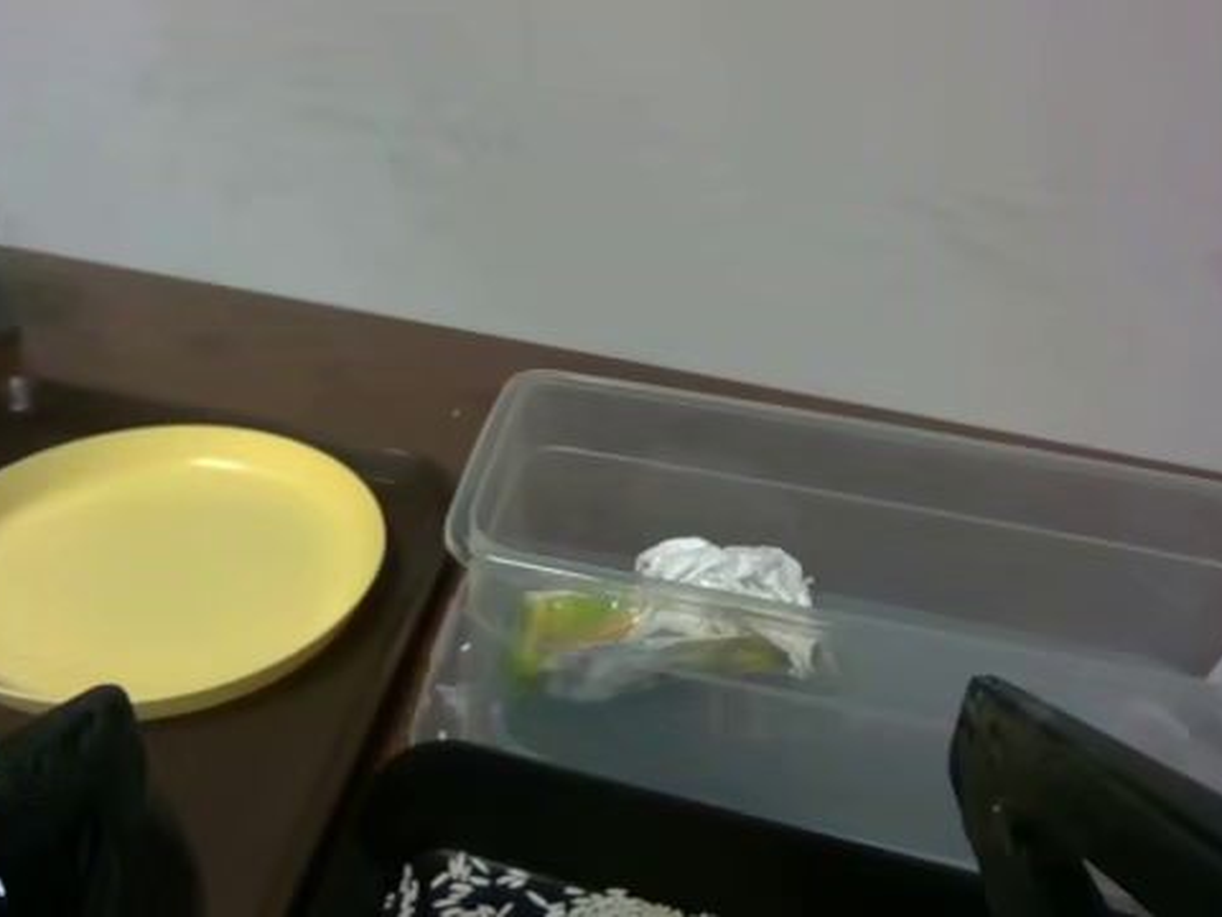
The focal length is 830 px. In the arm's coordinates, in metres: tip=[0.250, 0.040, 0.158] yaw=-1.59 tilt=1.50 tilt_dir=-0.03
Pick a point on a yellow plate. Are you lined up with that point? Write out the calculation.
Yellow plate: at (156, 559)
Going straight down, the gripper lands: below the image
Gap right in the image: about -0.152 m
Gap up in the image: about 0.228 m
Image right, in the arm's axes = (cos(yaw), sin(yaw)) = (cos(-1.59), sin(-1.59)) = (-0.019, -1.000)
Image up, in the arm's axes = (-sin(yaw), cos(yaw)) = (1.000, -0.019)
Move = gap right * image right + gap up * image up = -0.152 * (-0.019, -1.000) + 0.228 * (1.000, -0.019) = (0.231, 0.148) m
Goal = tip + move = (0.250, 0.040) + (0.231, 0.148) = (0.481, 0.188) m
Distance to move = sqrt(0.231^2 + 0.148^2) = 0.274 m
Lined up (within 0.02 m)? 0.274 >= 0.02, so no
